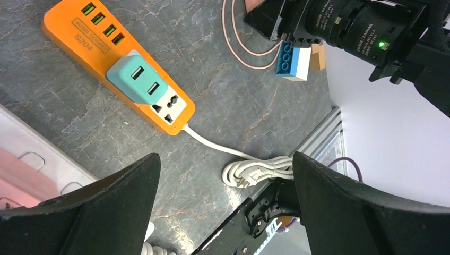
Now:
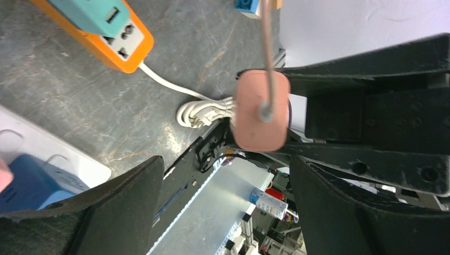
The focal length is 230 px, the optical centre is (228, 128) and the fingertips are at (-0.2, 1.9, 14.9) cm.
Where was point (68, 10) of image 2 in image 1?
[123, 88]
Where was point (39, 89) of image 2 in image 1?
[104, 151]
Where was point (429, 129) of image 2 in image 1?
out of view
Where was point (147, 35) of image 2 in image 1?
[189, 103]
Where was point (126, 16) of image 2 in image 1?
[164, 88]
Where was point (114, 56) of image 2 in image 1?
[161, 121]
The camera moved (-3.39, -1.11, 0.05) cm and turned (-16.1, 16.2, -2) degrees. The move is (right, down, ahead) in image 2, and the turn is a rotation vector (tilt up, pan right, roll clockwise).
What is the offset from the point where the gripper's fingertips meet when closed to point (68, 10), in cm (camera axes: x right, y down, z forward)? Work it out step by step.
Match in image 1: (123, 88)
Lens distortion: small
With the camera's turn undone = (123, 88) rotated by (16.1, -16.2, 2) degrees = (14, -8)
Shift in x = 14 - 68 = -54 px
Pixels from centre = 14 - 228 = -214 px
Depth = (focal length * move right - pixels from centre * move ahead) / shift = (230 * (-3.39) - (-214) * 0.05) / (-54) = (-779.7 - (-10.7)) / (-54) = -769 / (-54) = 14.2 cm
Right of the camera = (x - centre x) * depth / focal length = (68 - 228) * 14.2 / 230 = -9.9 cm
Down from the camera = (y - centre y) * depth / focal length = (10 - 128) * 14.2 / 230 = -7.3 cm
Offset = (right, down, depth) - fingertips = (-9.9, -7.3, 14.2) - (-0.2, 1.9, 14.9) = (-9.7, -9.2, -0.7) cm
Would the fingertips close on that exact spot? no
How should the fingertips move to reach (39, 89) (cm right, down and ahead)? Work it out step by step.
Match in image 1: (104, 151)
Lens distortion: small
With the camera's turn undone = (104, 151) rotated by (16.1, -16.2, 2) degrees = (-1, 76)
Shift in x = -1 - 39 = -40 px
Pixels from centre = -1 - 228 = -229 px
Depth = (focal length * move right - pixels from centre * move ahead) / shift = (230 * (-3.39) - (-229) * 0.05) / (-40) = (-779.7 - (-11.45)) / (-40) = -768.25 / (-40) = 19.2 cm
Right of the camera ≈ -16.1 cm
Down from the camera ≈ -3.3 cm
Offset = (right, down, depth) - fingertips = (-16.1, -3.3, 19.2) - (-0.2, 1.9, 14.9) = (-15.9, -5.2, 4.3) cm
Would the fingertips close on that exact spot? no
